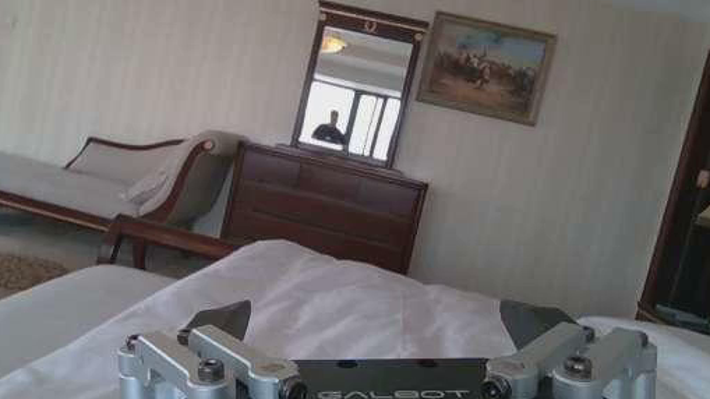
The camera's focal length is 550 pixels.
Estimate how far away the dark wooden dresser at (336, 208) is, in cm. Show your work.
Real size ≈ 112.6 cm
Edges: (232, 188), (418, 225)
Size in pixels = sqrt((418 - 232)^2 + (225 - 188)^2) = 190 px
Distance from the camera = focal length * real size / size in pixels = 550 * 112.6 / 190 = 325.9 cm
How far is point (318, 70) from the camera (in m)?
3.665
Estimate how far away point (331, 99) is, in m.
3.673
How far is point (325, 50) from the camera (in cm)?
365.3
